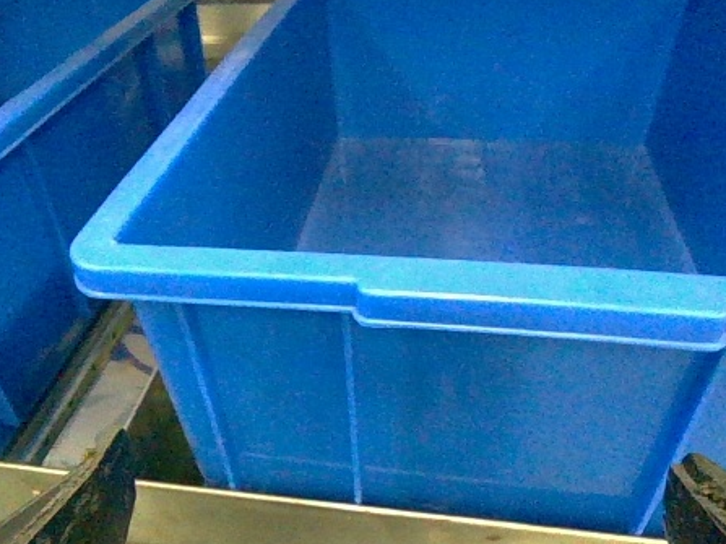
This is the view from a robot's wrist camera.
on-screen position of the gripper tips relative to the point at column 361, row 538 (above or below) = above
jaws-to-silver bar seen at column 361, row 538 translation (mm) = 0 left; 186 down; 152 forward
